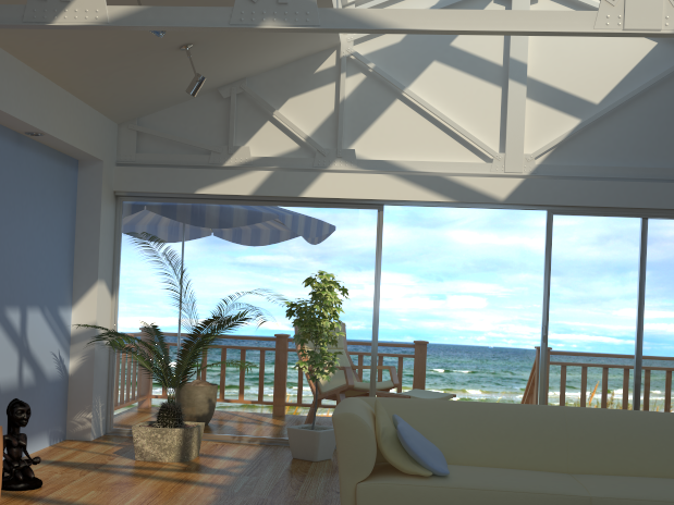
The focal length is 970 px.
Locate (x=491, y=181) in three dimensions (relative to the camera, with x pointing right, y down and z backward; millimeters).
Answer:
(1203, -553, -7648)

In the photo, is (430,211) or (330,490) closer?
(330,490)

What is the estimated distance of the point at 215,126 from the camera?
790cm

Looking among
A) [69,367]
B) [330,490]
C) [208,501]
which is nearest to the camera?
[208,501]

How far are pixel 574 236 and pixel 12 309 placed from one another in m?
4.26

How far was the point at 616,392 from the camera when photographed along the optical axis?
757cm

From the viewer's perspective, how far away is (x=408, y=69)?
7.83 metres

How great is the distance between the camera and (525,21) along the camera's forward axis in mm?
3778

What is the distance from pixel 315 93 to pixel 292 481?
10.6 feet

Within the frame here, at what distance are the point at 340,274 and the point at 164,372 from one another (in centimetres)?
168

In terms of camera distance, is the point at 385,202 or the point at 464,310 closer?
the point at 385,202

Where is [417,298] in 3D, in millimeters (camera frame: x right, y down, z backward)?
(1180, 684, -14263)

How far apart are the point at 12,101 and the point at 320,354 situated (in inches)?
112

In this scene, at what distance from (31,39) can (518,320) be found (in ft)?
32.4

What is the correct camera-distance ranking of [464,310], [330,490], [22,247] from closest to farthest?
1. [330,490]
2. [22,247]
3. [464,310]

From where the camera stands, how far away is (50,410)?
7070mm

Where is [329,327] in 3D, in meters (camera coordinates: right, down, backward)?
(-0.06, 0.54, -6.96)

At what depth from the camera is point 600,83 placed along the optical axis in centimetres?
774

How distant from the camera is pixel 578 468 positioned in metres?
5.10

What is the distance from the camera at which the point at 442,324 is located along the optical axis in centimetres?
1424

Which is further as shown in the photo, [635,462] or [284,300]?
[284,300]

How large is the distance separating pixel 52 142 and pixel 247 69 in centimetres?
174

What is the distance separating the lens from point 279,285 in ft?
25.7
